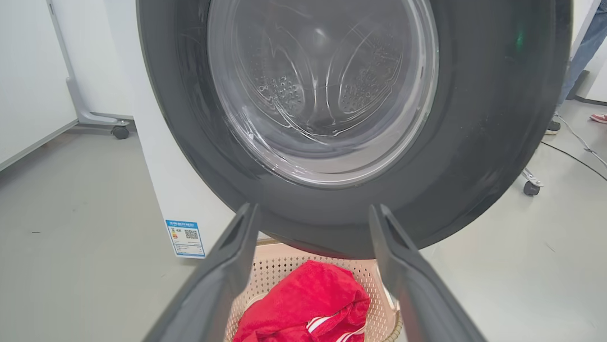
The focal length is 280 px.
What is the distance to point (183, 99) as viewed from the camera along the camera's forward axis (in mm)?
384

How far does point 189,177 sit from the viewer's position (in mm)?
484

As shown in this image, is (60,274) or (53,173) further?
(53,173)

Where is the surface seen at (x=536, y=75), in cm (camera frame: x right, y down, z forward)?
(17.3, -7.1, 19.0)

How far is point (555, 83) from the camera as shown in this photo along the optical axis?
186 millimetres

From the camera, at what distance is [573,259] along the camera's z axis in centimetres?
57.9

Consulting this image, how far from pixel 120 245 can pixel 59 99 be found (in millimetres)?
675

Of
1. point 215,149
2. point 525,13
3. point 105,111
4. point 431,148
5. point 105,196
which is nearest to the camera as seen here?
point 525,13

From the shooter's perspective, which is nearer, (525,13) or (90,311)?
(525,13)

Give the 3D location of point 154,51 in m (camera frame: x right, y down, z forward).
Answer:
(-0.186, -0.149, 0.355)

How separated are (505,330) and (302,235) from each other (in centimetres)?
41.1

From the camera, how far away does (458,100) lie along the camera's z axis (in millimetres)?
235

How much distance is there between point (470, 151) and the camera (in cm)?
23.8

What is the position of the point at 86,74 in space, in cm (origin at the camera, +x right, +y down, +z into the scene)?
(-73.6, -32.7, 95.9)

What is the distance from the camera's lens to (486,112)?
8.74 inches

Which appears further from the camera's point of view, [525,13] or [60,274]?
[60,274]

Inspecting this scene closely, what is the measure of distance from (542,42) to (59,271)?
786 mm

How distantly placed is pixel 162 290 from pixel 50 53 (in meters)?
0.881

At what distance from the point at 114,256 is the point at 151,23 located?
1.586ft

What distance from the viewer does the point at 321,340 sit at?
15.84 inches

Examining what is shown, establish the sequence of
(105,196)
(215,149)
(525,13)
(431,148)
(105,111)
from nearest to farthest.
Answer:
(525,13)
(431,148)
(215,149)
(105,196)
(105,111)

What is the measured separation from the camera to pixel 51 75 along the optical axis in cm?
90.2

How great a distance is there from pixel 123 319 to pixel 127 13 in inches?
18.83
